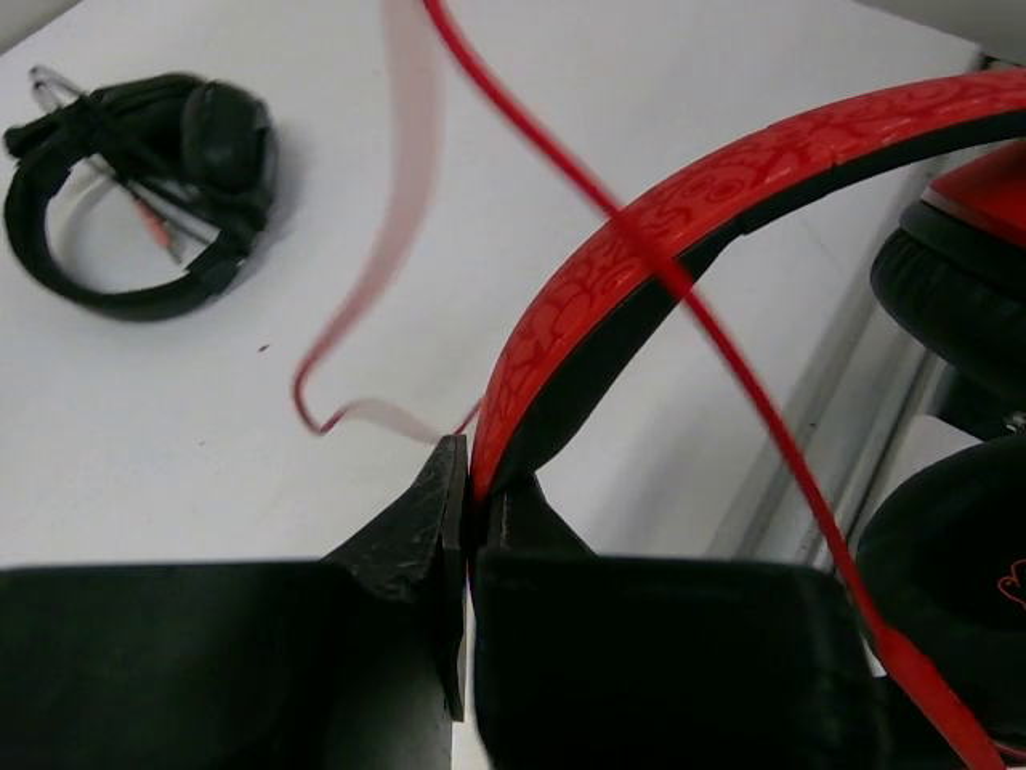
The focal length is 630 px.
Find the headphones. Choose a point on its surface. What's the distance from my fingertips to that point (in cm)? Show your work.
Where the fingertips would meet: pixel (487, 461), depth ≈ 14.9 cm
Headphones: pixel (189, 140), depth ≈ 39.1 cm
Ahead = object depth − fingertip depth = 39.1 − 14.9 = 24.2 cm
Right of the fingertips ≈ -19.7 cm
Down from the fingertips ≈ -17.4 cm
Distance = √(ahead² + right² + down²) = √(24.2² + (-19.7)² + (-17.4)²) = 35.7 cm
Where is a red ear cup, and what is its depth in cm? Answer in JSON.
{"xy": [941, 549], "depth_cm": 15.8}
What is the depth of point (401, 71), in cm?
51.3
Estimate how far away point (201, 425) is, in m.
0.383
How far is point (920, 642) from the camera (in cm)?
15.0
